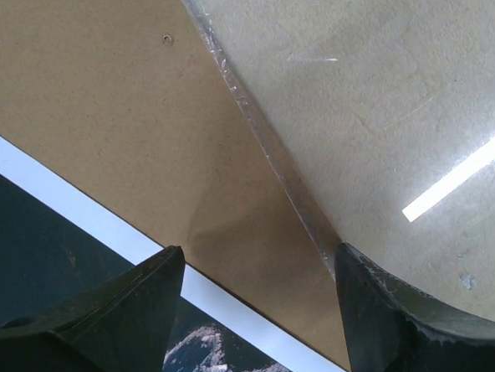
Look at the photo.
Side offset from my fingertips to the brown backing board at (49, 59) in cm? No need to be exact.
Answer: 8cm left
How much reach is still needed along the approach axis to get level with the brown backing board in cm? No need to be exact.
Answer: Approx. 5cm
